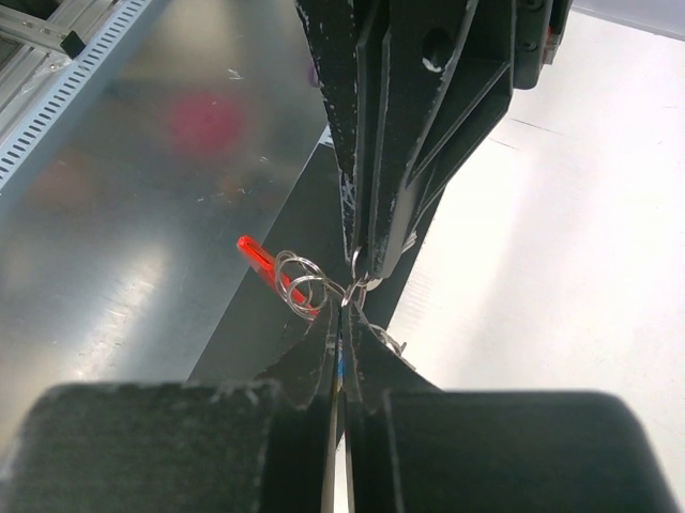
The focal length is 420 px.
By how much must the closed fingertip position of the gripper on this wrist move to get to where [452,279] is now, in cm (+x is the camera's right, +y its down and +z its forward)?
(11.8, 0.1, 30.2)

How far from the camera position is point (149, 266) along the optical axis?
463 millimetres

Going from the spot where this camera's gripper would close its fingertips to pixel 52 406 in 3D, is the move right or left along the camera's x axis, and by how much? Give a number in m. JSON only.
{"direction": "left", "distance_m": 0.022}

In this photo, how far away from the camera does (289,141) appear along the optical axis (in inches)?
20.22

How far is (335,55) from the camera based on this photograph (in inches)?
4.42

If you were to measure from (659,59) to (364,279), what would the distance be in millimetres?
631

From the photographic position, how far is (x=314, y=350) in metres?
0.099

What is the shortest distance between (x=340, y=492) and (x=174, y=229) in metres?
0.329

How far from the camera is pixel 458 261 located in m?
0.458

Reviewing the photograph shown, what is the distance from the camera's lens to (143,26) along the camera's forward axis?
59.0 cm

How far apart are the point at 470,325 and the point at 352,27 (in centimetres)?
37.4

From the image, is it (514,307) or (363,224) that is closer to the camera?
(363,224)

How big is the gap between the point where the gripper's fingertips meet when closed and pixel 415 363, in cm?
29.5

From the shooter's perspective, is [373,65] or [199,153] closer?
[373,65]

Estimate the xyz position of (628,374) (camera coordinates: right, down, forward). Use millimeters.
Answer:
(284, 113, 412)

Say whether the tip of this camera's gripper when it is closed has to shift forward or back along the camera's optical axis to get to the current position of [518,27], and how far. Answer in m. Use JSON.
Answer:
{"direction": "back", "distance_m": 0.028}

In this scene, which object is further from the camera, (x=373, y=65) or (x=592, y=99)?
(x=592, y=99)

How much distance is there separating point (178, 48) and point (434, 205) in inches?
16.38

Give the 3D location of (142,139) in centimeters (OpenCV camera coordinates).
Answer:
(-25.3, -15.5, 52.2)

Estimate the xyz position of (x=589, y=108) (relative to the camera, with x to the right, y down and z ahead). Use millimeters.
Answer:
(310, -195, 523)

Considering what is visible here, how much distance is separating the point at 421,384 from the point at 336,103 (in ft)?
0.269

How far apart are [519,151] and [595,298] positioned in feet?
0.633

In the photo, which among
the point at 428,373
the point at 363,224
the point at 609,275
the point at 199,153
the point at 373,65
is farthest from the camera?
the point at 199,153

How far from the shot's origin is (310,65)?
0.554 metres

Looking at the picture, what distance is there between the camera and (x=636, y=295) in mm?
439

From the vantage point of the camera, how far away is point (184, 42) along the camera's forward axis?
577 millimetres

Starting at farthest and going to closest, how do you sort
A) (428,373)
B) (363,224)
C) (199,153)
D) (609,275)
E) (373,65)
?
(199,153)
(609,275)
(428,373)
(363,224)
(373,65)
